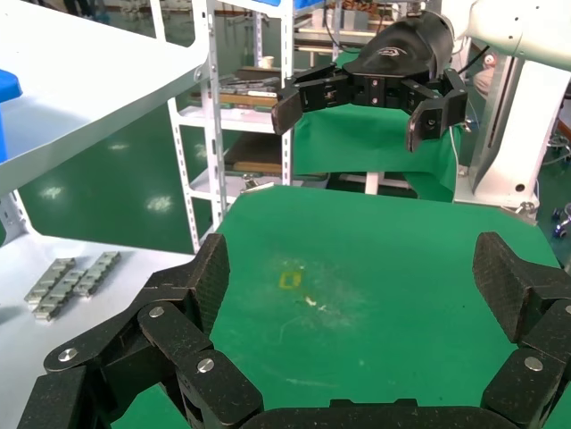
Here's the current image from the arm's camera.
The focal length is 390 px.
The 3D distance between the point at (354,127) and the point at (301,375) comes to 1255 millimetres.
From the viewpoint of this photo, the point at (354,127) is 1577 millimetres away.
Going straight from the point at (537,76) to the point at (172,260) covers 2024 millimetres.
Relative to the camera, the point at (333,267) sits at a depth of 656 millimetres.
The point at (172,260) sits 870 millimetres from the camera.
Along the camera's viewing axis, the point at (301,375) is 485 millimetres out.
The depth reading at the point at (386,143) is 1604 millimetres.
